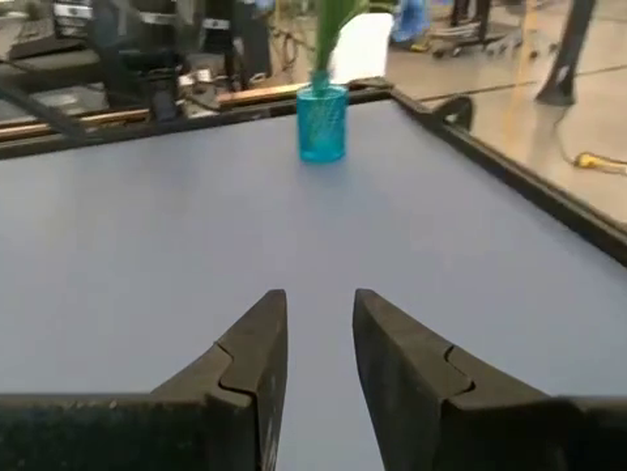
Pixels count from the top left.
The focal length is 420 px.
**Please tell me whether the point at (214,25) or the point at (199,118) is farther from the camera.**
The point at (199,118).

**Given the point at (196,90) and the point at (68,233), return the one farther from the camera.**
The point at (196,90).

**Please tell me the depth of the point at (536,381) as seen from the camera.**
27.3 cm.

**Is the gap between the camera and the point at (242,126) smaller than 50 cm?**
No.

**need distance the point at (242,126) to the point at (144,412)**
66.1 cm.

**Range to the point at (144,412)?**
3.3 cm.

